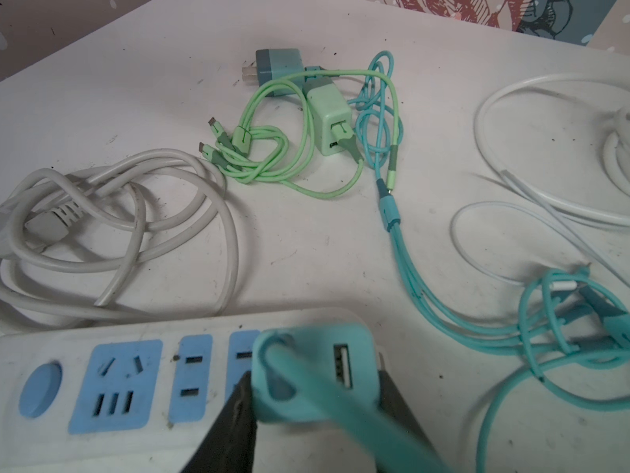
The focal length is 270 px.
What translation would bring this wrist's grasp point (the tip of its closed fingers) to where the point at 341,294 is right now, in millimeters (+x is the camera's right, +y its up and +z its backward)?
(18, 14, -77)

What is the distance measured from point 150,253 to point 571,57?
48.2 cm

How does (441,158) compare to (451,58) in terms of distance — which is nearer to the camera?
(441,158)

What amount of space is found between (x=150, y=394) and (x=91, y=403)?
0.026 meters

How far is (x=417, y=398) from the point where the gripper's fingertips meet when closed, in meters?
0.082

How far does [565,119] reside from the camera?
0.838 ft

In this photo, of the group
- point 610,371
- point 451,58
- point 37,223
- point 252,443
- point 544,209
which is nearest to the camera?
point 252,443

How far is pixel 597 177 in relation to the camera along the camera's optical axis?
21.9 cm

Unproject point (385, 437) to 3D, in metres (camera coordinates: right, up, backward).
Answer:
(0.018, -0.047, -0.067)

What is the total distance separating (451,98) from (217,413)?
0.315 metres

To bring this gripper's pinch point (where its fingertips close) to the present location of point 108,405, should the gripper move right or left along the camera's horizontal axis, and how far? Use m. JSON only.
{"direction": "left", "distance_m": 0.091}

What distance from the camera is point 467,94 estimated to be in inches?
10.82

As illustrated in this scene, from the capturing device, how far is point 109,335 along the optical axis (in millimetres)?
134

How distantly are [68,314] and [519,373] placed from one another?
0.260 m

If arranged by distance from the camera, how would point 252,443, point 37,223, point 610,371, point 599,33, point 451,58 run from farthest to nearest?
1. point 599,33
2. point 451,58
3. point 37,223
4. point 610,371
5. point 252,443

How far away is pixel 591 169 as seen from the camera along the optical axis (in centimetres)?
22.4

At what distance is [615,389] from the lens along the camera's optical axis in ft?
0.478

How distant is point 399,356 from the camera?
0.154 metres

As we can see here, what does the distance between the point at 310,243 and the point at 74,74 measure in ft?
1.114

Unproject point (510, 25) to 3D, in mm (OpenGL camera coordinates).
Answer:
(277, 280, -370)

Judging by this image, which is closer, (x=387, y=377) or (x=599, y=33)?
(x=387, y=377)

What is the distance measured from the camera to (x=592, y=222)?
0.640ft

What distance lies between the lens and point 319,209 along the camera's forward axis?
0.670 feet

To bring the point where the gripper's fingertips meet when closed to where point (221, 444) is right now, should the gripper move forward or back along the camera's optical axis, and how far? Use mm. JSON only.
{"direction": "back", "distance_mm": 31}

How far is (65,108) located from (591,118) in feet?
1.714

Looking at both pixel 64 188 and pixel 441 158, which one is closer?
pixel 64 188

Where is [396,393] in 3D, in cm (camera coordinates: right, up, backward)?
(2.5, -4.5, -8.2)
